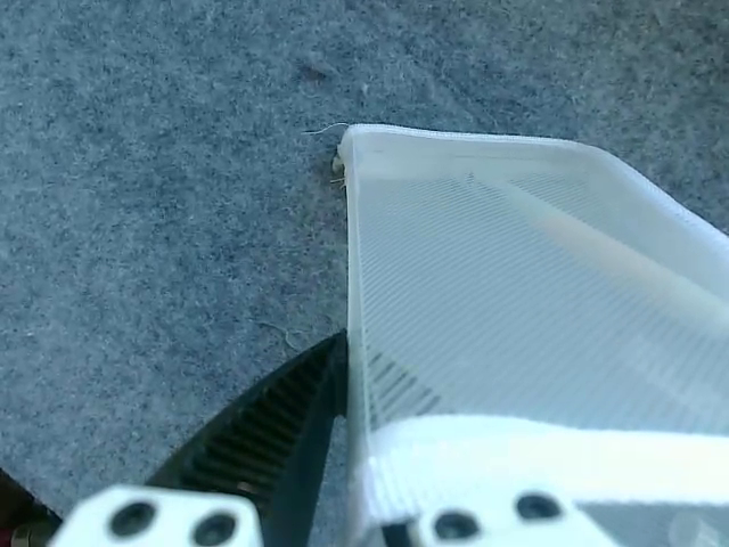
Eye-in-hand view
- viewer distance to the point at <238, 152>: 27 cm
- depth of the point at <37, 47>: 27 cm
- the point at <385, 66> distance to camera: 27 cm
